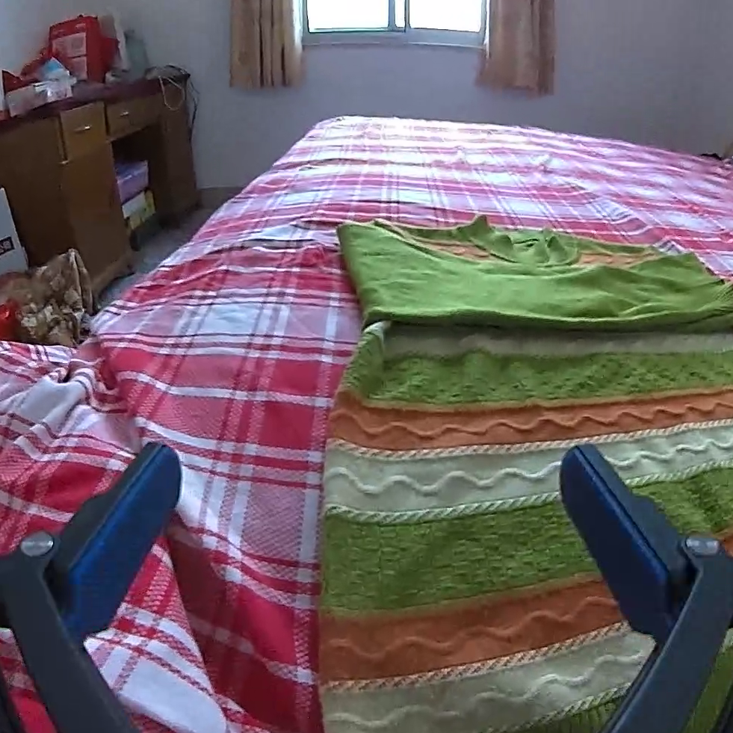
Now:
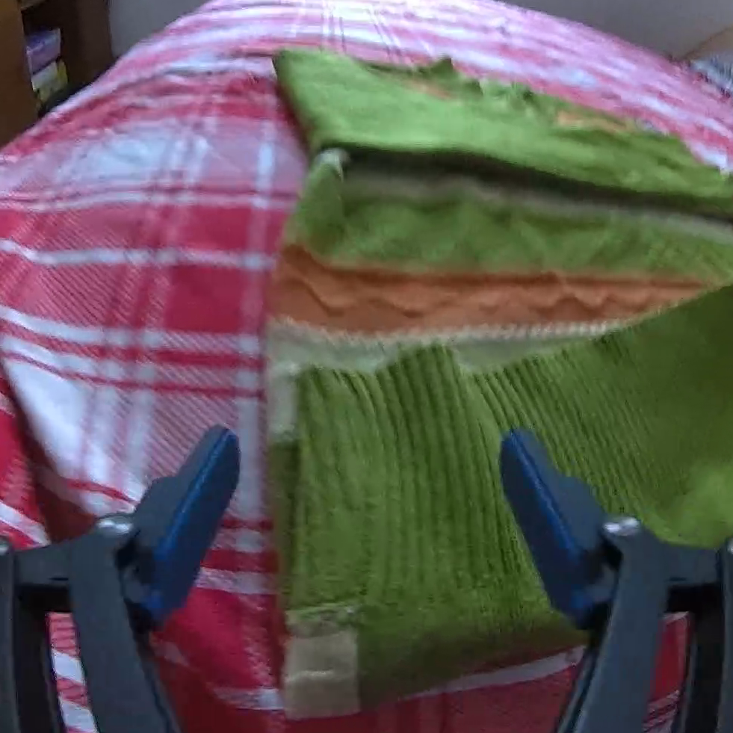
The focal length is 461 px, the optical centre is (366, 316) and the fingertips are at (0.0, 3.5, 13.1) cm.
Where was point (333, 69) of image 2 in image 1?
[383, 245]
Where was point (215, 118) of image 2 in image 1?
[293, 289]
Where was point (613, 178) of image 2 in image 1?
[610, 317]
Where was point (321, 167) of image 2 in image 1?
[368, 336]
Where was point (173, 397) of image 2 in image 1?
[264, 486]
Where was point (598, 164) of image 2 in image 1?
[598, 306]
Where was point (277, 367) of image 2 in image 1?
[330, 471]
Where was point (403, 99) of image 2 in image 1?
[437, 268]
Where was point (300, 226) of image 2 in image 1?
[351, 379]
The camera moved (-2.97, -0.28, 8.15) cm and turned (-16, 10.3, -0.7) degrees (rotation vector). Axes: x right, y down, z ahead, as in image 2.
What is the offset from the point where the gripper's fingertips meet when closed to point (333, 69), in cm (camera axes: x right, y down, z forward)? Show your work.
Match in image 1: (383, 245)
Lens distortion: too large to triangulate
Depth by eye ≈ 28.4 cm
Right of the camera ≈ -2.3 cm
Down from the camera ≈ -16.9 cm
From the fingertips = (right, down, depth) - fingertips = (-2.3, -16.9, 28.4) - (0.0, 3.5, 13.1) = (-2.3, -20.4, 15.3) cm
Would the fingertips close on that exact spot? no
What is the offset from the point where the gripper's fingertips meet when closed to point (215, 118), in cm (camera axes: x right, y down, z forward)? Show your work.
Match in image 1: (293, 289)
Lens distortion: too large to triangulate
Depth by eye ≈ 24.5 cm
Right of the camera ≈ -9.0 cm
Down from the camera ≈ -11.7 cm
From the fingertips = (right, down, depth) - fingertips = (-9.0, -11.7, 24.5) - (0.0, 3.5, 13.1) = (-9.0, -15.2, 11.4) cm
Would the fingertips close on that exact spot? no
